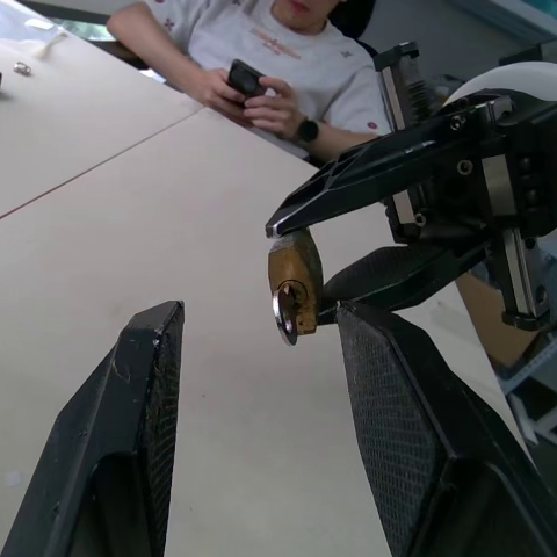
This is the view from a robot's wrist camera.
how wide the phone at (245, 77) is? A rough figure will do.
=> 7 cm
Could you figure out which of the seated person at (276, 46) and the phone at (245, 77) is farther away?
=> the seated person
